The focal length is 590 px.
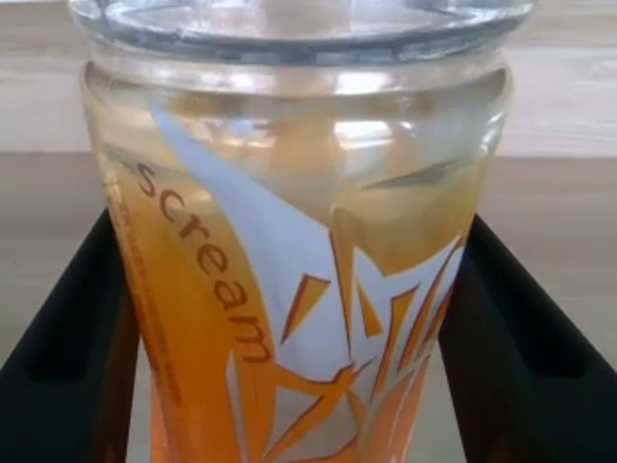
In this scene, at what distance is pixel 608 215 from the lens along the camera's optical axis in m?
0.41

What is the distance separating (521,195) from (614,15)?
135mm

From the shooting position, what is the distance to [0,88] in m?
0.46

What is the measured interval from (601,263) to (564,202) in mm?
66

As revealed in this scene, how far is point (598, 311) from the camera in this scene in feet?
1.10

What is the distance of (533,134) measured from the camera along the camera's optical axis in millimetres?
473

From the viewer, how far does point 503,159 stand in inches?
18.89

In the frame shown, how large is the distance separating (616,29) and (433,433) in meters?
0.32

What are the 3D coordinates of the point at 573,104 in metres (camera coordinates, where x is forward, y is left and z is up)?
(0.457, -0.196, 0.095)

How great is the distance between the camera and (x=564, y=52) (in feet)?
1.42

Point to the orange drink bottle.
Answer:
[297, 299]

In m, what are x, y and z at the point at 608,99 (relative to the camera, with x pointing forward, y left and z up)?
(0.453, -0.219, 0.098)

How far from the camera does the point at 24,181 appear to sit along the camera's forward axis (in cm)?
45.8

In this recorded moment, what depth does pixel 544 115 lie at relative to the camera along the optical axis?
0.46 metres
